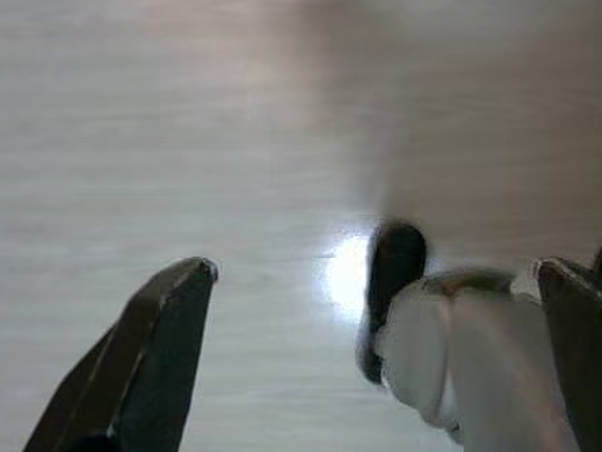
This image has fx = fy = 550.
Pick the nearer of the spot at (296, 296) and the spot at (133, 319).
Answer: The spot at (133, 319), it seems.
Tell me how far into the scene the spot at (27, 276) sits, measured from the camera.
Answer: Roughly 71.8 centimeters.
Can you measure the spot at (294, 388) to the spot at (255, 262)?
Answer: It comes to 16.2 centimeters.
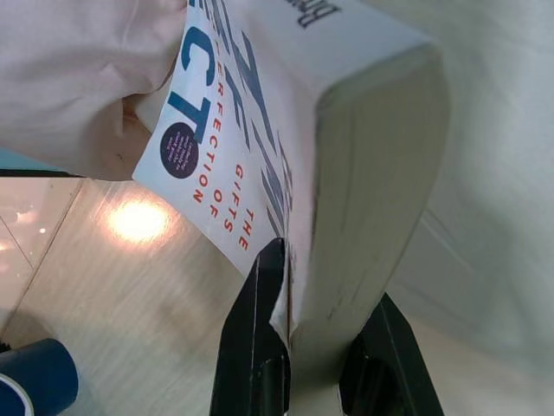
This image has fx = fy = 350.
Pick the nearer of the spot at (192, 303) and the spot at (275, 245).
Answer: The spot at (275, 245), it seems.
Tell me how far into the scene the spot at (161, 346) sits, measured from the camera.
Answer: Roughly 79.0 centimeters.
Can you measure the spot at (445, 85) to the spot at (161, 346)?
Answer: It comes to 86.8 centimeters.
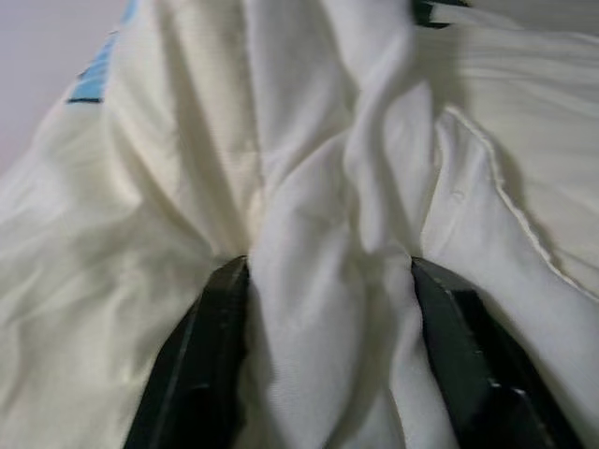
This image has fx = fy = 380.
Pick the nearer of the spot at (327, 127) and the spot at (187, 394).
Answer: The spot at (187, 394), it seems.
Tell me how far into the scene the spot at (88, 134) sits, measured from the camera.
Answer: Roughly 13.0 centimeters.
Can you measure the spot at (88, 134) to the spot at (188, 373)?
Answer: It comes to 10.0 centimeters.
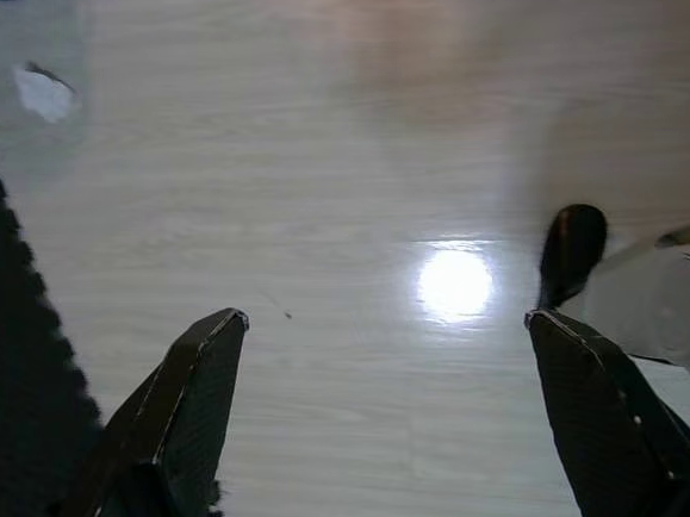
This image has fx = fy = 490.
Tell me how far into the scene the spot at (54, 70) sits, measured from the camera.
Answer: Roughly 74.5 centimeters.
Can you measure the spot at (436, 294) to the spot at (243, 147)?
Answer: It comes to 33.4 centimeters.
